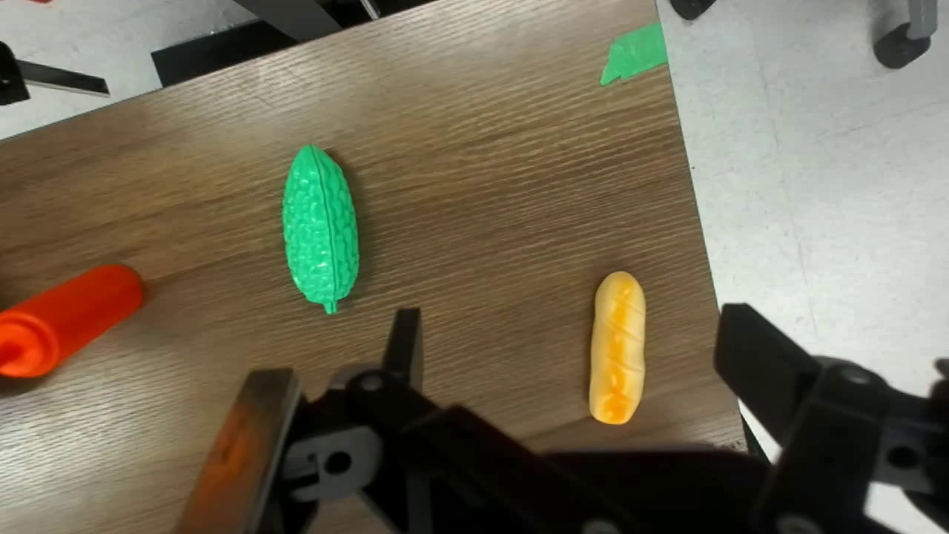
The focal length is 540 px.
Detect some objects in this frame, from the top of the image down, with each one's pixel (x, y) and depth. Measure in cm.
1. green tape: [641, 50]; 32.7 cm
2. green toy bitter melon: [321, 238]; 30.7 cm
3. red plastic bottle: [38, 334]; 27.0 cm
4. yellow toy bread: [617, 369]; 35.0 cm

